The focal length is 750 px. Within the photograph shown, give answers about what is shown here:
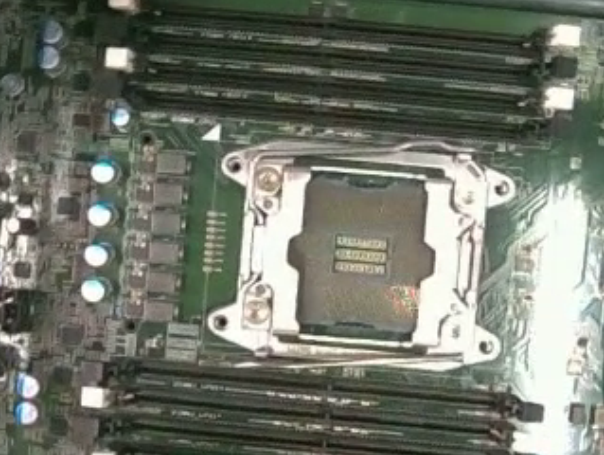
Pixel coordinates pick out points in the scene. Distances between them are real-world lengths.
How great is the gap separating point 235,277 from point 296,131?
56mm

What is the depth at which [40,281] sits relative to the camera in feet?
0.877

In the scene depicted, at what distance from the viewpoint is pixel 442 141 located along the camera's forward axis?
264mm

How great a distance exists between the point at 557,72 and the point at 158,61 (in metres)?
0.137

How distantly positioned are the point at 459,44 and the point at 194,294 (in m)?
0.127

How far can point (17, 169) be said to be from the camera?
270mm

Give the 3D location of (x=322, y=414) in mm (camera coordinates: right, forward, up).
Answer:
(7, 260, -66)

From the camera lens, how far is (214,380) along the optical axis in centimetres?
26.1

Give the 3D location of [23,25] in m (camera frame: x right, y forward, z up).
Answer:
(-0.100, 0.273, 0.072)

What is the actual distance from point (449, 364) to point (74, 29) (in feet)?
0.589

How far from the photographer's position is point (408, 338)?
0.856 ft

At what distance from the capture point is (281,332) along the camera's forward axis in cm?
25.8

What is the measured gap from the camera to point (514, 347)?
263mm

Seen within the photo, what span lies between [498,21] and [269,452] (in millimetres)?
171

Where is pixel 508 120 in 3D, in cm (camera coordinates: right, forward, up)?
(7.2, 26.5, 3.7)

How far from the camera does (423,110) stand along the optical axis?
267 millimetres

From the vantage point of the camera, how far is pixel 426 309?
26.1cm

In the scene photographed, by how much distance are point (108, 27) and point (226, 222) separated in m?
0.081
